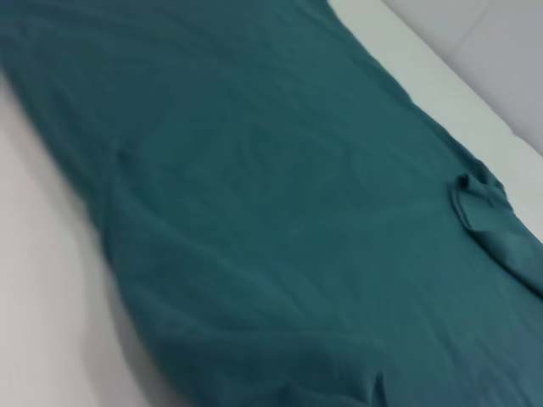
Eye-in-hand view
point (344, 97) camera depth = 56.2 cm
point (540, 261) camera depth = 48.1 cm
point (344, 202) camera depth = 39.6 cm
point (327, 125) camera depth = 48.4 cm
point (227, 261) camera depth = 27.3 cm
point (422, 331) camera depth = 33.1 cm
